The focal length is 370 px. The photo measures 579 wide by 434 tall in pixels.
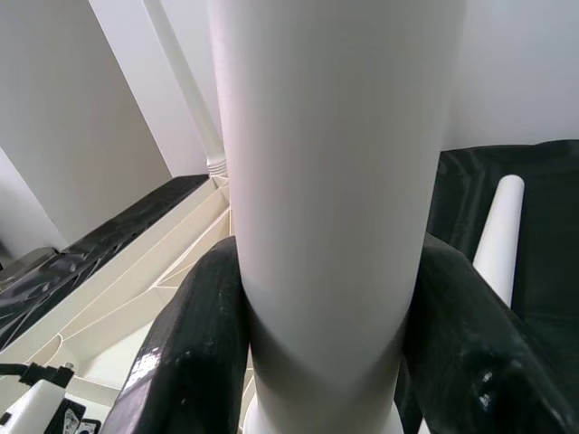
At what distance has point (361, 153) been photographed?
5.3 cm

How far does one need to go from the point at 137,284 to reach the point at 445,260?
1.377ft

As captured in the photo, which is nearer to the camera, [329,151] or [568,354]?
[329,151]

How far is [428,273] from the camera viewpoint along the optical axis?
0.215 ft

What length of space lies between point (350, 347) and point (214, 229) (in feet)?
1.512

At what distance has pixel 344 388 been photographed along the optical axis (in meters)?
0.067

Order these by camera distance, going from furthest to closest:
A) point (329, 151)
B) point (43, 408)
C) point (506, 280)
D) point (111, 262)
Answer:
point (111, 262) → point (506, 280) → point (43, 408) → point (329, 151)

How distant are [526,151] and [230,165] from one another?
20.16 inches

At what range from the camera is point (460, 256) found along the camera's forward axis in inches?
2.72

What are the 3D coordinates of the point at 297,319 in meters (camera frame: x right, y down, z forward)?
(0.001, 0.018, 0.061)

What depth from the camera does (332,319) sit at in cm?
6.0

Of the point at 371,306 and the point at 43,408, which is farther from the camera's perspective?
the point at 43,408

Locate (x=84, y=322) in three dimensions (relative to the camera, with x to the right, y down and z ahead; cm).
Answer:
(-21.1, 11.5, 37.0)

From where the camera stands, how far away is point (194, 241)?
0.505 metres

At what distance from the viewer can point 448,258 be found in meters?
0.068

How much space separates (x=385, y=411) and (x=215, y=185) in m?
0.582

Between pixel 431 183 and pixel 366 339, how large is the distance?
29 mm

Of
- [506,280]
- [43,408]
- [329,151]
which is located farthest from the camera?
[506,280]

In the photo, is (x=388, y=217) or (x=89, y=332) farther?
(x=89, y=332)

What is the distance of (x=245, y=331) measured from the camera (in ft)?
0.223

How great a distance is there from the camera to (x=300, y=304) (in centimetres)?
6.0

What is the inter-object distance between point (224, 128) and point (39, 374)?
233 mm

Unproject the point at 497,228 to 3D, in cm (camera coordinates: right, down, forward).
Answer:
(19.4, 1.7, 33.7)
